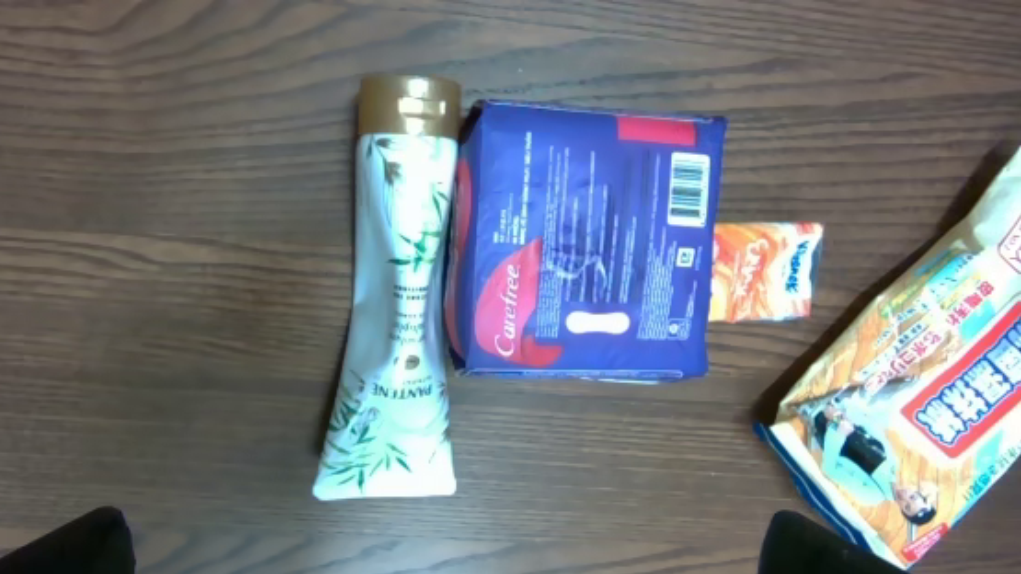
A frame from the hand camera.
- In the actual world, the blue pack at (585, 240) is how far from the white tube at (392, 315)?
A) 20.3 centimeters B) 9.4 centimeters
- B
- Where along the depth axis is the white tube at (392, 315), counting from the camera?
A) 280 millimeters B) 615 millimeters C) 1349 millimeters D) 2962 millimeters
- A
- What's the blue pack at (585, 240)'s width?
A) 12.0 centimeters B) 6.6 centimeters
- A
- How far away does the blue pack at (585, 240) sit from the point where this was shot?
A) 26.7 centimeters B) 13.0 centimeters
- A
